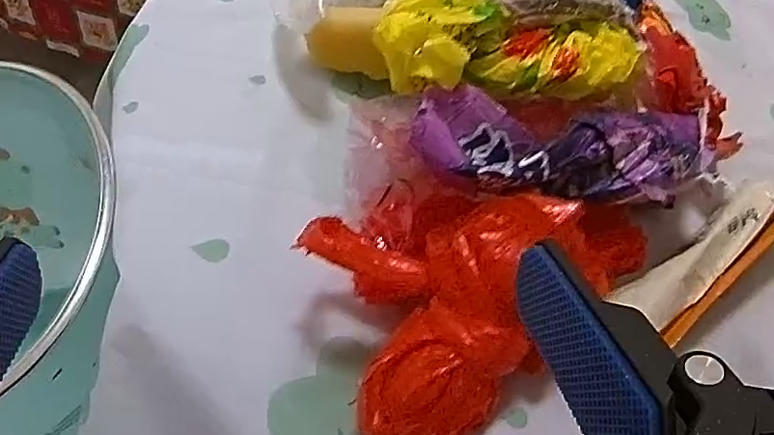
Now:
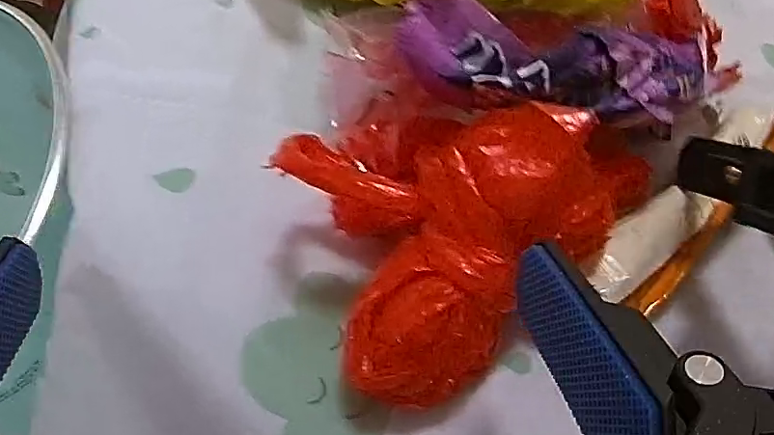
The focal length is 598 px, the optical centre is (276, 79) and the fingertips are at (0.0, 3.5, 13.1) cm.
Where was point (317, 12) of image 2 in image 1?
[345, 91]
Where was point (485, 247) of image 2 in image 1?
[483, 319]
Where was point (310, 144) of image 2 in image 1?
[332, 225]
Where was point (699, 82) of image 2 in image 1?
[694, 160]
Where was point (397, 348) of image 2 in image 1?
[404, 406]
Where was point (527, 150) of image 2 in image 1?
[520, 237]
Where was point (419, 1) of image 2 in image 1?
[432, 97]
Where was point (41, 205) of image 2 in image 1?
[89, 269]
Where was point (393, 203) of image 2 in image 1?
[405, 278]
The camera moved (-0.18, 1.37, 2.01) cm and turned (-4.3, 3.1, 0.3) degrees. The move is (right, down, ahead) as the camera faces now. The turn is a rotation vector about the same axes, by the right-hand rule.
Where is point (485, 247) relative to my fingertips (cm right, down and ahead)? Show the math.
Match in image 1: (483, 319)
Lens distortion: too large to triangulate
Depth ≈ 13.2 cm
Right of the camera ≈ 5.0 cm
Down from the camera ≈ 4.0 cm
Offset = (right, down, depth) - fingertips = (5.0, 4.0, 13.2) - (0.0, 3.5, 13.1) = (5.0, 0.5, 0.1) cm
Between the fingers? maybe
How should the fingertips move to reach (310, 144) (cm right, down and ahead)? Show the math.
Match in image 1: (332, 225)
Lens distortion: too large to triangulate
Depth ≈ 16.6 cm
Right of the camera = (x - centre x) · depth / focal length = (310 - 276) · 16.6 / 598 = 0.9 cm
Down from the camera = (y - centre y) · depth / focal length = (144 - 79) · 16.6 / 598 = 1.8 cm
Offset = (right, down, depth) - fingertips = (0.9, 1.8, 16.6) - (0.0, 3.5, 13.1) = (0.9, -1.7, 3.5) cm
Between the fingers? no
